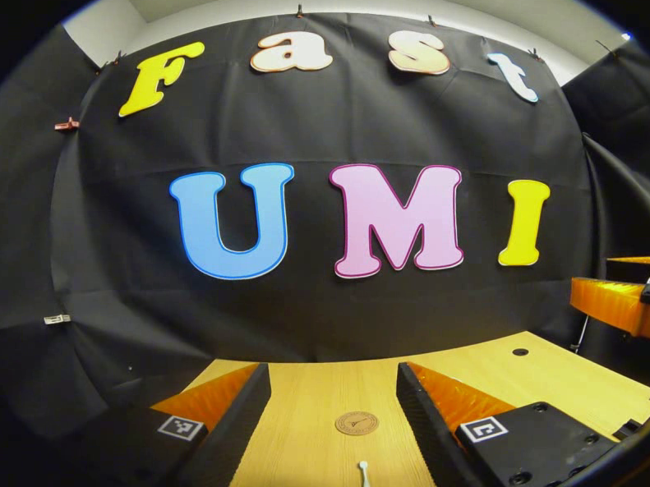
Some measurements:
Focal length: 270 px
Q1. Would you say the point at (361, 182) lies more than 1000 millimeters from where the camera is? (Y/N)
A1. N.

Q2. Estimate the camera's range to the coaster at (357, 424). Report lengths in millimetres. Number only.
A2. 427

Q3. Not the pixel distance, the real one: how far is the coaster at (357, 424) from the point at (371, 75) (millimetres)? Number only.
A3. 1000

